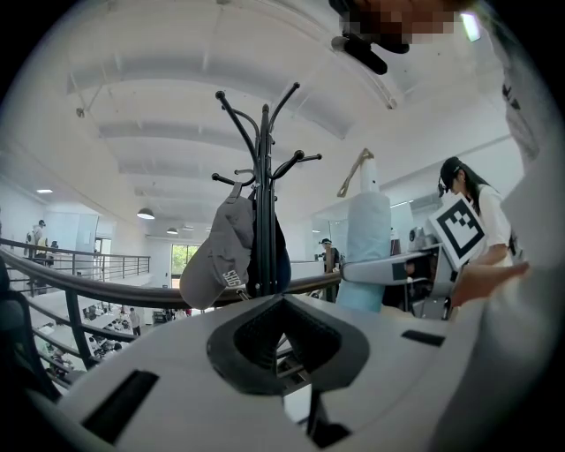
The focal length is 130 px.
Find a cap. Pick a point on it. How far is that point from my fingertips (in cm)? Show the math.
Where the fingertips would meet: at (291, 289), depth ≈ 11.0 cm
Cap: at (216, 257), depth ≈ 22.2 cm
Ahead = object depth − fingertip depth = 22.2 − 11.0 = 11.2 cm
Right of the fingertips ≈ -12.6 cm
Down from the fingertips ≈ 0.0 cm
Straight-line distance = √(ahead² + right² + down²) = √(11.2² + (-12.6)² + 0.0²) = 16.9 cm
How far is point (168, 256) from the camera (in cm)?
479.4
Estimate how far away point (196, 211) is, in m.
5.532
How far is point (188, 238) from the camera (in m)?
5.391
